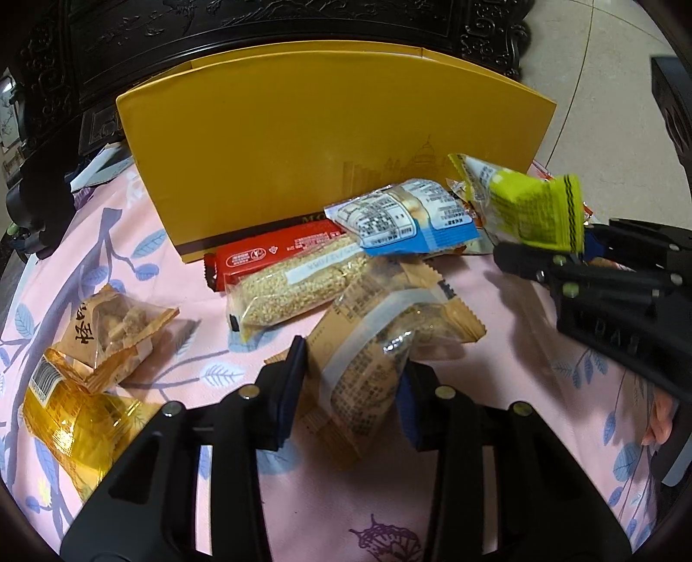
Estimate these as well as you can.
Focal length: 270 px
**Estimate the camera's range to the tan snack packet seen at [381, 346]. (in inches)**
About 3.5 in from the camera.

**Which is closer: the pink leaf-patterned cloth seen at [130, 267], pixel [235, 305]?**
Pixel [235, 305], by the look of it.

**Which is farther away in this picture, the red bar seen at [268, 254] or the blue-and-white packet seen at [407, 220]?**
I'd go with the red bar.

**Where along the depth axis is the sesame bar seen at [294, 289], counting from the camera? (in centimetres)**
It's 12.7 cm away.

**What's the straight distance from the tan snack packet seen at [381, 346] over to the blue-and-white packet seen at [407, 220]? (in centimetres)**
Just about 6.2 cm.

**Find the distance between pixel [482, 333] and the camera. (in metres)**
It's about 0.094 m away.

